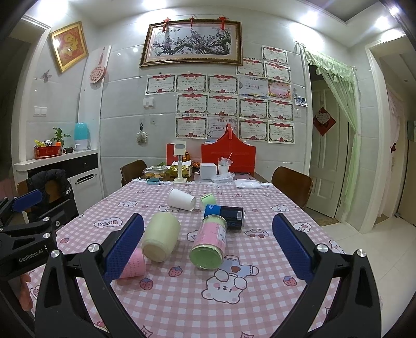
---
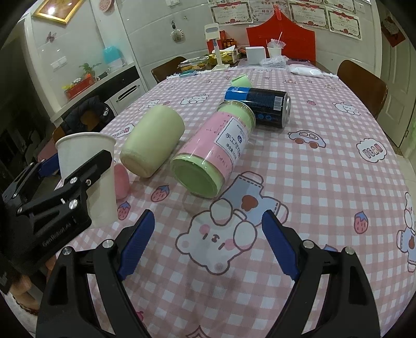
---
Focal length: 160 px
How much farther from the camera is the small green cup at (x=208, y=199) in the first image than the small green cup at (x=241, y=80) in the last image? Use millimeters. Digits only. 217
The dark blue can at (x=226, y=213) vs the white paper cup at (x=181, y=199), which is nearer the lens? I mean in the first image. dark blue can
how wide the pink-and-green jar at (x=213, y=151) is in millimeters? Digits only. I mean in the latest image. 59
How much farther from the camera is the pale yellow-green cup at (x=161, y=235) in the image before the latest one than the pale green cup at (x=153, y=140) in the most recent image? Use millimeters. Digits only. 81
